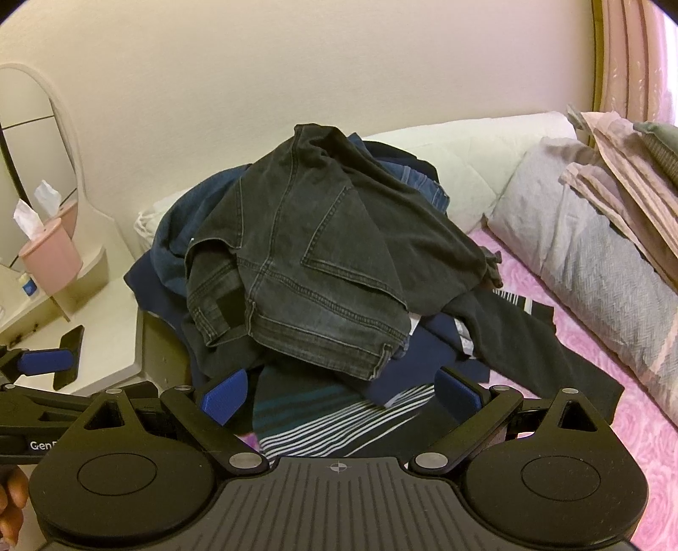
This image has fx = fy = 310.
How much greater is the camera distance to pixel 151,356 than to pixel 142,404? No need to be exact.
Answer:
About 0.41 metres.
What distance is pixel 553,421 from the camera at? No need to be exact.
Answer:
Approximately 0.06 metres.
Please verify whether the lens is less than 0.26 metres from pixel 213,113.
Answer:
no
